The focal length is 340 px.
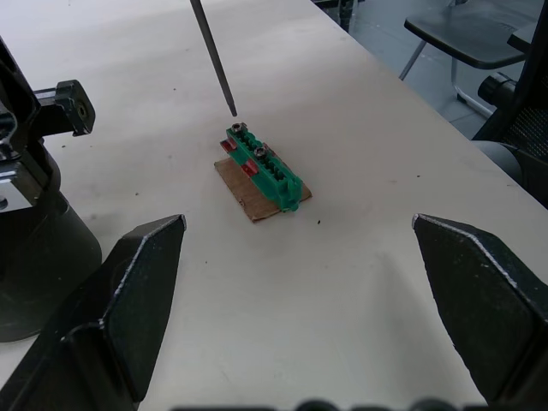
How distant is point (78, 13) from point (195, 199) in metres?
0.279

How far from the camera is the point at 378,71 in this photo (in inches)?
7.98

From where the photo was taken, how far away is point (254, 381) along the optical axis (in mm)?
97

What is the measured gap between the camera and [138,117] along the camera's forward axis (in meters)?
0.188

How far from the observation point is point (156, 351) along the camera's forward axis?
7.7 centimetres

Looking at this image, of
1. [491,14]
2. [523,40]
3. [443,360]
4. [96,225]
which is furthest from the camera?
[491,14]

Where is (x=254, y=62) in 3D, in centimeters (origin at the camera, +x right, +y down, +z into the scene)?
(-1.2, -9.4, 22.2)

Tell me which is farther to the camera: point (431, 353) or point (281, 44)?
point (281, 44)

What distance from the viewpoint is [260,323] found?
0.108 metres

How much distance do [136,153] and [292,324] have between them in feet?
0.375

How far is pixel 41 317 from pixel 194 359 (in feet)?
0.161

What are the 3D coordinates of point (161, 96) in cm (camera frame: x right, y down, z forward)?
(-6.6, -6.5, 20.0)

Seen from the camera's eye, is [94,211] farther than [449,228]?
Yes

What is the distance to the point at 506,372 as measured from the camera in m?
0.062

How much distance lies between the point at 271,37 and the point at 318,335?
0.219 meters

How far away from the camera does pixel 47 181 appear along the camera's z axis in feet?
0.291

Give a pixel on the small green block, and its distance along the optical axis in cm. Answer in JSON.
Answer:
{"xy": [264, 167], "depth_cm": 13.3}

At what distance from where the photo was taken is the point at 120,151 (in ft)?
0.555
